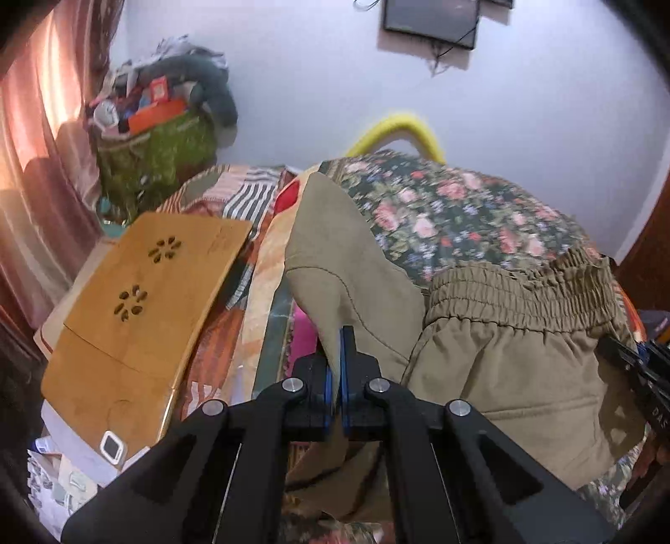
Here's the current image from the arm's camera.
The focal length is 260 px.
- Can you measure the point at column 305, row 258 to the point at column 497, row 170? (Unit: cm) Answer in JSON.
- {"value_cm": 142}
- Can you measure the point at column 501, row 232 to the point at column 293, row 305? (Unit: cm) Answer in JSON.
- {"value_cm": 42}
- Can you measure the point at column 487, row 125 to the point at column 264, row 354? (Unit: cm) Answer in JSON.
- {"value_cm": 132}
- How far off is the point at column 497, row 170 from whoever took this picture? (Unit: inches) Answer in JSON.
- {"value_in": 44}
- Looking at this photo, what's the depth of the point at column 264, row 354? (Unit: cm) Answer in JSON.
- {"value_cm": 28}
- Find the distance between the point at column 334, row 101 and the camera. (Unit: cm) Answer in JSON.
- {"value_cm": 102}
